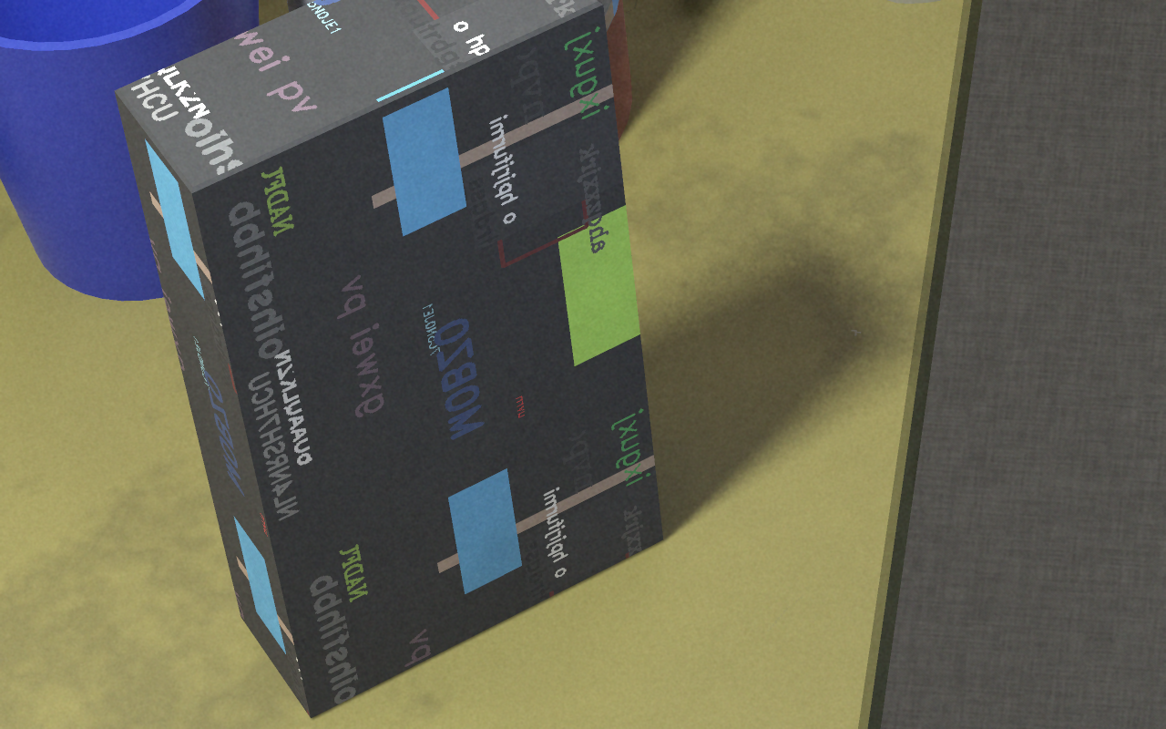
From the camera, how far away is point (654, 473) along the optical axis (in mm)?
940

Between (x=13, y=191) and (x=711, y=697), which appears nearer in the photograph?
(x=711, y=697)

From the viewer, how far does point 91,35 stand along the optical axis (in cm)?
104.5

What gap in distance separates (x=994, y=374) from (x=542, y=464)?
3.572 ft

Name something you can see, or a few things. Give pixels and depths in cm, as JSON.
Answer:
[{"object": "box", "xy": [401, 319], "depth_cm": 85.9}]

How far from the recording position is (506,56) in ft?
2.70

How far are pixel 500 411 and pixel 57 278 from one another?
0.19 m

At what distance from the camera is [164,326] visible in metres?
1.02

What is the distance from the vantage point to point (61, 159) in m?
0.98

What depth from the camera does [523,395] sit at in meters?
0.90

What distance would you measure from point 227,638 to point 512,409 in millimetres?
104

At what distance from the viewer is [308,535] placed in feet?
2.92

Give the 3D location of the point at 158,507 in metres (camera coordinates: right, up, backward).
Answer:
(-0.106, -0.036, -0.981)

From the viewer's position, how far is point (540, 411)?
90.3cm

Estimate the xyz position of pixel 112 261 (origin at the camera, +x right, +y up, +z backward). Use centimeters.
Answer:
(-12.2, 2.7, -101.7)

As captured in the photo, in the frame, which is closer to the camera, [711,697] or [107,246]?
[711,697]

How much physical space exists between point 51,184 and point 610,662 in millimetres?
192

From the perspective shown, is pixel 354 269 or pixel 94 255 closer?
pixel 354 269
